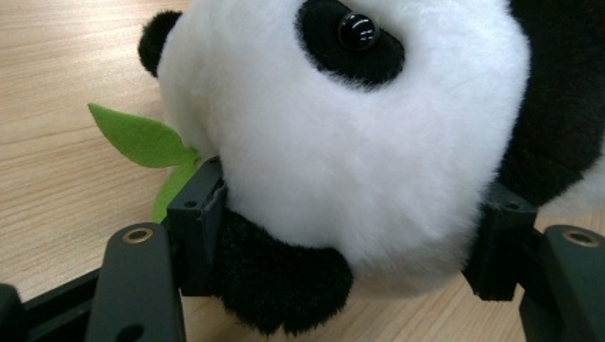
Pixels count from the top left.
Tell me how far into the scene the surface at (x=296, y=174) sits, measured from the camera.
Options: 0.14 metres | 0.22 metres | 0.08 metres | 0.05 metres
0.08 metres
Next: the surface at (x=150, y=80) or the surface at (x=167, y=143), which is closer to the camera?
Options: the surface at (x=150, y=80) | the surface at (x=167, y=143)
the surface at (x=167, y=143)
What's the depth of the surface at (x=224, y=240) in this frame?
Options: 0.15 metres | 0.08 metres
0.08 metres
What is the distance between the camera and the surface at (x=378, y=50)?
Options: 0.08 metres | 0.13 metres
0.08 metres
Judging from the image, how far is the surface at (x=378, y=50) from the surface at (x=150, y=80)?
Options: 0.07 metres | 0.13 metres | 0.03 metres | 0.27 metres
0.13 metres
Judge whether the surface at (x=261, y=198) lies more than 0.2 metres away from the camera.
Options: No | Yes
No
distance from camera to the surface at (x=184, y=261)?
Options: 0.14 metres | 0.07 metres
0.07 metres
